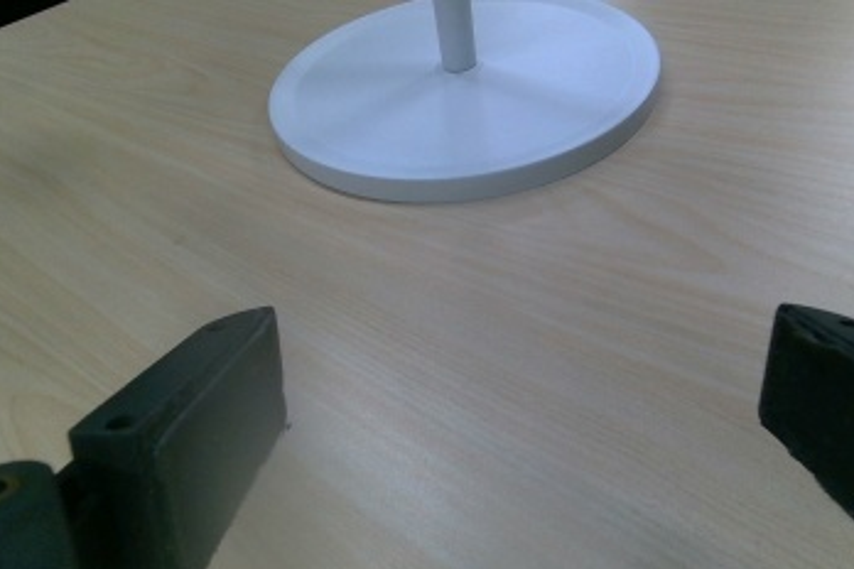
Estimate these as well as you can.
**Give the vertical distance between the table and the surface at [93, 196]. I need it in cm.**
0.0 cm.

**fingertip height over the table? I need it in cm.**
5.5 cm.

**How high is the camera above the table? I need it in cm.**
14.4 cm.

